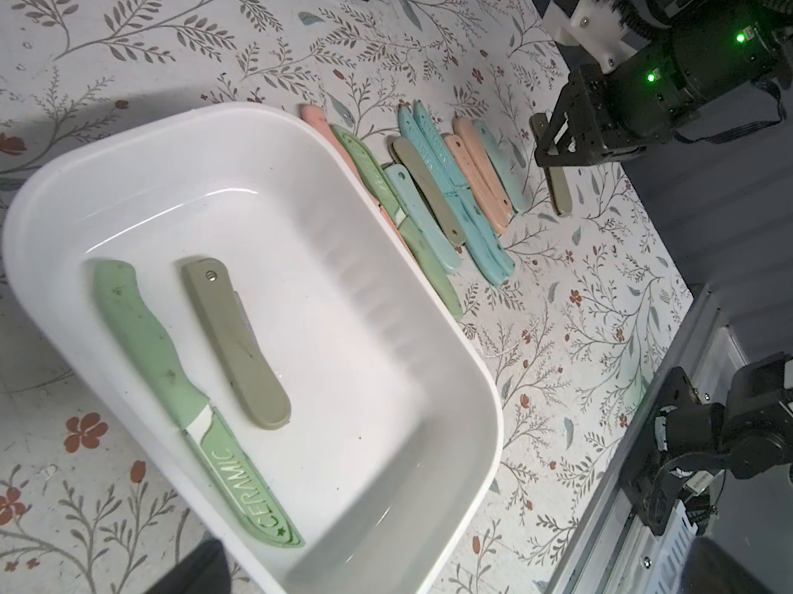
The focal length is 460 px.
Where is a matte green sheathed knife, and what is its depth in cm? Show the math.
Position in the image: (140, 332)
Endpoints: (99, 262), (275, 544)
Size in the image = sqrt((275 - 99)^2 + (544 - 262)^2) = 332 px
Real size ≈ 16.6 cm
Distance = focal length * real size / size in the image = 460 * 16.6 / 332 = 23.0 cm
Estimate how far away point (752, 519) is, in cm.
59.2
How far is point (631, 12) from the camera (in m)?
0.337
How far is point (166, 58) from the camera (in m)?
0.296
